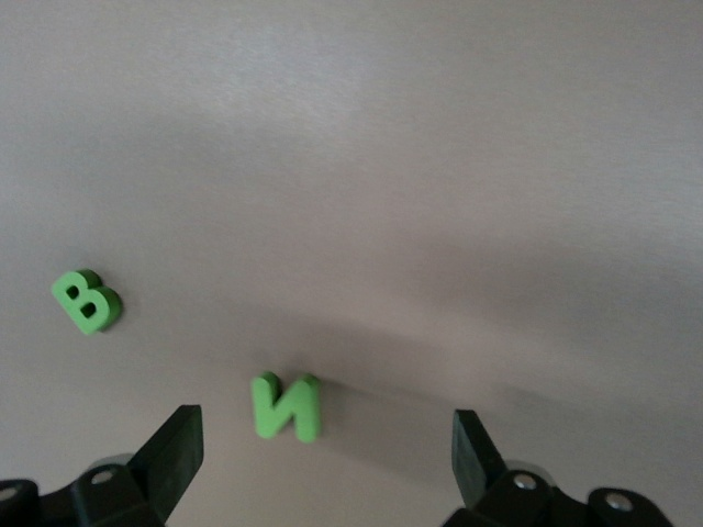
the point at [181, 295] depth (from camera) (cm) = 21
measured depth of the point at [65, 221] (cm) = 21
the point at [565, 483] camera range (cm) = 19
the point at [114, 243] depth (cm) = 21
the point at [289, 299] z-depth (cm) = 20
